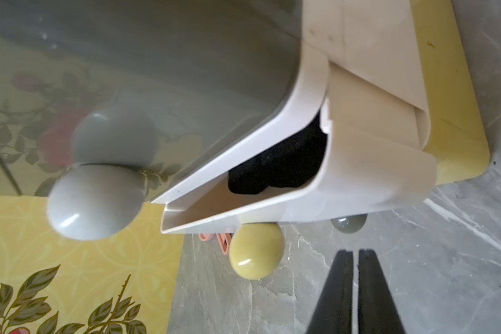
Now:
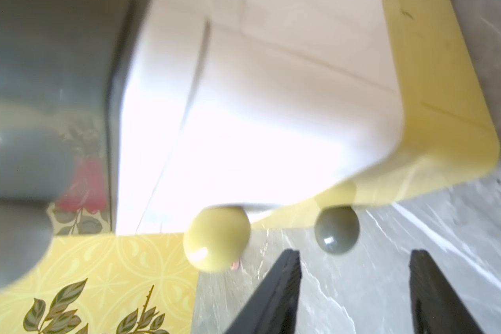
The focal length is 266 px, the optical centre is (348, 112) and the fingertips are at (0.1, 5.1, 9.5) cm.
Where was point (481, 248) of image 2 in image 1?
[478, 215]
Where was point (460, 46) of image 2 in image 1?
[461, 60]
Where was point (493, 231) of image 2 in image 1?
[488, 201]
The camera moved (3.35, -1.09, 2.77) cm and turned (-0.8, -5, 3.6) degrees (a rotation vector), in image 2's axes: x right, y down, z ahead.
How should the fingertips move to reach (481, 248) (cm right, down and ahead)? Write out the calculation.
In image 1: (478, 215)
Lens distortion: small
Corrected for the turn = (478, 215) rotated by (0.8, 5, -3.6) degrees = (514, 206)
Shift in y = 206 - 248 = -42 px
Pixels from centre = 206 - 112 = 94 px
Depth = (focal length * move down - pixels from centre * move ahead) / shift = (266 * (-1.09) - 94 * 2.77) / (-42) = (-289.94 - 260.38) / (-42) = -550.32 / (-42) = 13.1 cm
Right of the camera ~ 6.5 cm
Down from the camera ~ 6.3 cm
From the fingertips = (right, down, depth) - fingertips = (6.5, 6.3, 13.1) - (0.1, 5.1, 9.5) = (6.4, 1.2, 3.6) cm
Between the fingers? no
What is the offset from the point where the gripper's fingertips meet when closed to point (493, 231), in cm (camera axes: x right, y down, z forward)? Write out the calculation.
In image 1: (488, 201)
Lens distortion: small
Corrected for the turn = (488, 201) rotated by (0.8, 5, -3.6) degrees = (524, 191)
Shift in y = 191 - 231 = -40 px
Pixels from centre = 191 - 112 = 79 px
Depth = (focal length * move down - pixels from centre * move ahead) / shift = (266 * (-1.09) - 79 * 2.77) / (-40) = (-289.94 - 218.83) / (-40) = -508.77 / (-40) = 12.7 cm
Right of the camera ~ 6.9 cm
Down from the camera ~ 5.3 cm
From the fingertips = (right, down, depth) - fingertips = (6.9, 5.3, 12.7) - (0.1, 5.1, 9.5) = (6.8, 0.2, 3.2) cm
Between the fingers? no
